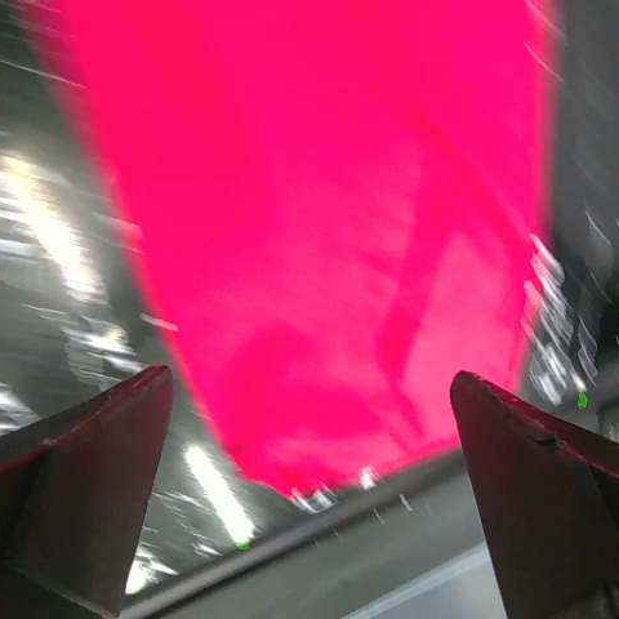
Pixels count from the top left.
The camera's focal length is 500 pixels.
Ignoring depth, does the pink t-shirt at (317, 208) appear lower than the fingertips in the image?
no
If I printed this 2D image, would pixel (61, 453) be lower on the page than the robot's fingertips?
yes
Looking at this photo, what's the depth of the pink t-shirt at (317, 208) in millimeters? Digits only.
270
